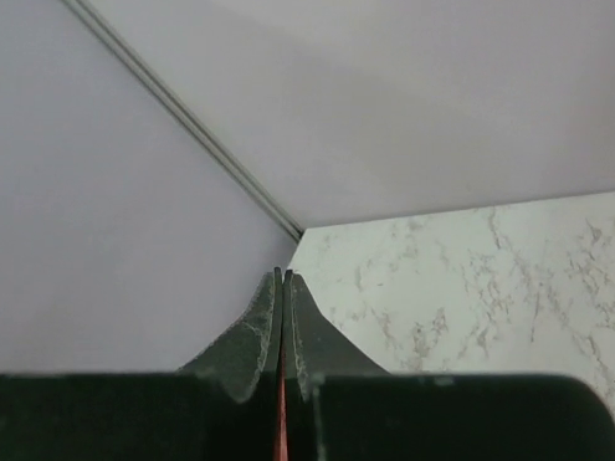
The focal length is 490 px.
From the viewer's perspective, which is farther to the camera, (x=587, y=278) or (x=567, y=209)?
(x=567, y=209)

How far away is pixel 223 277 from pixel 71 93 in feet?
1.626

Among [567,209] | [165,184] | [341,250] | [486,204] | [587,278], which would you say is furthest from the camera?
[341,250]

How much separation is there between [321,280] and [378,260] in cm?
14.3

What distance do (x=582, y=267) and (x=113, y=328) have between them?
0.811 metres

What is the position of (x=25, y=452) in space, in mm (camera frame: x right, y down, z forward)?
(-18, 14, 31)

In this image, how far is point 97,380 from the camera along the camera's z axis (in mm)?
33

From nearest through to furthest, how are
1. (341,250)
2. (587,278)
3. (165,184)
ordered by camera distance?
(587,278)
(165,184)
(341,250)

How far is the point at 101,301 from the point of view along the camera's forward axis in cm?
90.4

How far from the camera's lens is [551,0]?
1.925 ft

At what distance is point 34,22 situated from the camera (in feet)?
2.748

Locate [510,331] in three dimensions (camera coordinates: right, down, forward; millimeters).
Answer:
(300, 149, 734)

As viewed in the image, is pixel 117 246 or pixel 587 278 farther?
pixel 117 246

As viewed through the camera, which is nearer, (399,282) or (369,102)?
(369,102)

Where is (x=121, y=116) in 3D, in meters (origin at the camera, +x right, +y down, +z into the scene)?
(-0.373, -0.229, 0.950)

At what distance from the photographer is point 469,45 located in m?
0.675

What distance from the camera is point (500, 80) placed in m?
0.702

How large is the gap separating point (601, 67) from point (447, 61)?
196 millimetres

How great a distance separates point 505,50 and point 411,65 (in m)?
0.134

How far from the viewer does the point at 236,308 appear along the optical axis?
1132 millimetres

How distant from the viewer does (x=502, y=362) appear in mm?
711

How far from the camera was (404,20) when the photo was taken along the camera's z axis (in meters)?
0.682

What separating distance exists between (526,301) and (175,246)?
0.675m
